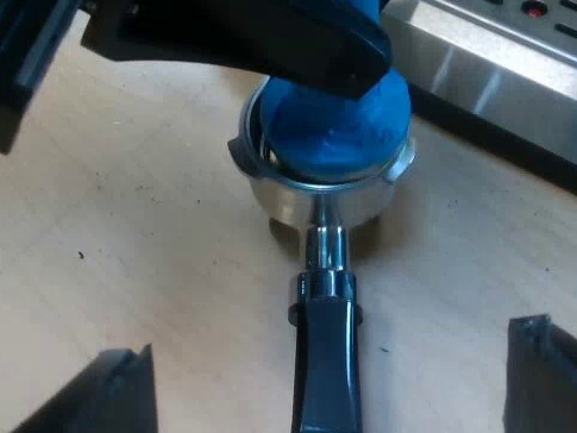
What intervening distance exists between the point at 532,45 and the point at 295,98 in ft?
0.377

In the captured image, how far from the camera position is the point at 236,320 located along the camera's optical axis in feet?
0.925

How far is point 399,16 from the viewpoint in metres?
0.308

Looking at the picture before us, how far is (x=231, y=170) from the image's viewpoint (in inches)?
12.92

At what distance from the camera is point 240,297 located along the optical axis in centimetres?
28.8

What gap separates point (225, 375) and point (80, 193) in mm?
112

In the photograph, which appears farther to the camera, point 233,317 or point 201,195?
point 201,195

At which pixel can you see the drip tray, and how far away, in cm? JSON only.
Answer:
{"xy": [544, 8], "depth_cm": 30.3}

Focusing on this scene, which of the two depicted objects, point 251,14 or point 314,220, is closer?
point 251,14

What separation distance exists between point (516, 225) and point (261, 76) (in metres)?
0.146

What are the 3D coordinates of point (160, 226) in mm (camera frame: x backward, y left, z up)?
(-311, 54, -4)

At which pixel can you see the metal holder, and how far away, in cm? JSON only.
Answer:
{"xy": [325, 195], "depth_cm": 24.1}

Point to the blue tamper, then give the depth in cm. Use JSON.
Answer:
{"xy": [336, 120], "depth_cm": 22.7}

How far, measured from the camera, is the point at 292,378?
10.46 inches

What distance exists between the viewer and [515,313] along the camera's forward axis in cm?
27.8

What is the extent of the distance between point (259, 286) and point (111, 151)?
0.102 metres

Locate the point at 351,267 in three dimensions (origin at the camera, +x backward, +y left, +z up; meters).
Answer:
(-0.294, -0.026, -0.021)

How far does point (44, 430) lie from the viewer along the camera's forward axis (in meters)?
0.085

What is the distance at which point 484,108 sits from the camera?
302 millimetres

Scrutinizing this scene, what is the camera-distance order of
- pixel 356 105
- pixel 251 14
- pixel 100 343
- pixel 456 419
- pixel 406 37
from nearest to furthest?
pixel 251 14 < pixel 356 105 < pixel 456 419 < pixel 100 343 < pixel 406 37
